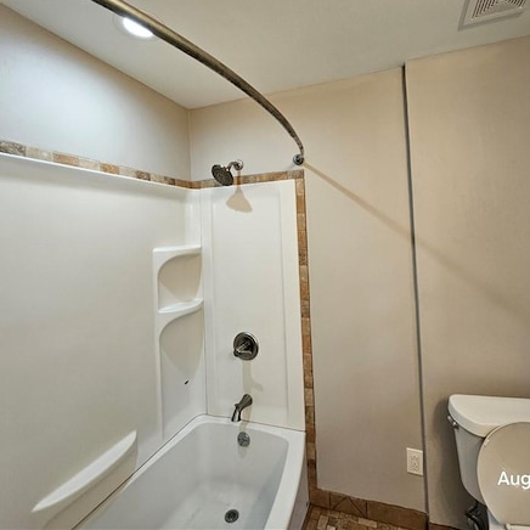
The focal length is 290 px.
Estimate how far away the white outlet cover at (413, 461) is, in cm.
138.7
